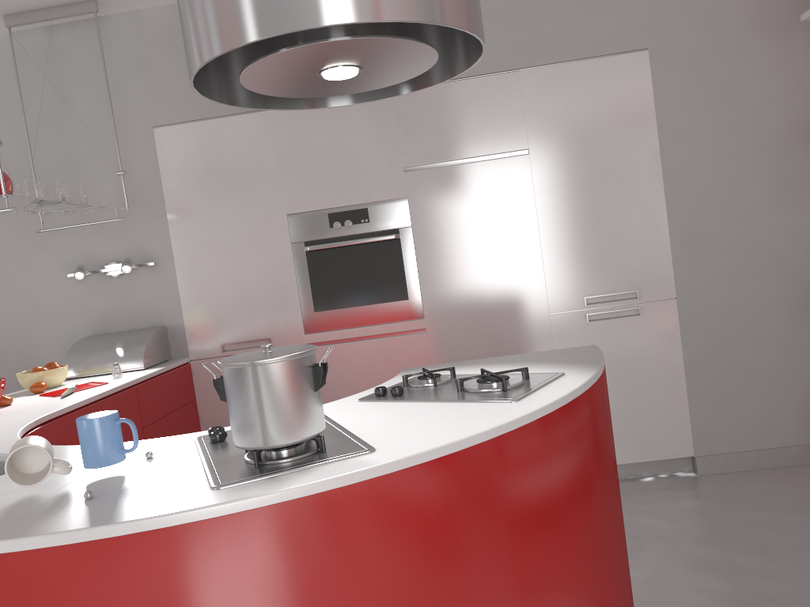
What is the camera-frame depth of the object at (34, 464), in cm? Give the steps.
Edge pixels: (4, 465), (71, 466)
True span across the line of sight ≈ 13.0 cm
Apparent span = √((71 - 4)² + (466 - 465)²) = 67 px
Focal length ≈ 700 px
Depth = focal length × true span / apparent span = 700 × 13.0 / 67 = 135.8 cm
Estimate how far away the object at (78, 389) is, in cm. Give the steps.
Edge pixels: (43, 396), (102, 381)
True span across the line of sight ≈ 24.8 cm
Apparent span = √((102 - 43)² + (396 - 381)²) = 61 px
Depth = focal length × true span / apparent span = 700 × 24.8 / 61 = 284.6 cm
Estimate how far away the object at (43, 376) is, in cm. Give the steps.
Edge pixels: (17, 378), (68, 371)
True span across the line of sight ≈ 22.4 cm
Apparent span = √((68 - 17)² + (378 - 371)²) = 51 px
Depth = focal length × true span / apparent span = 700 × 22.4 / 51 = 307.5 cm
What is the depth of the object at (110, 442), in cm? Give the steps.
Edge pixels: (79, 443), (137, 432)
True span across the line of sight ≈ 12.0 cm
Apparent span = √((137 - 79)² + (443 - 432)²) = 59 px
Depth = focal length × true span / apparent span = 700 × 12.0 / 59 = 142.4 cm
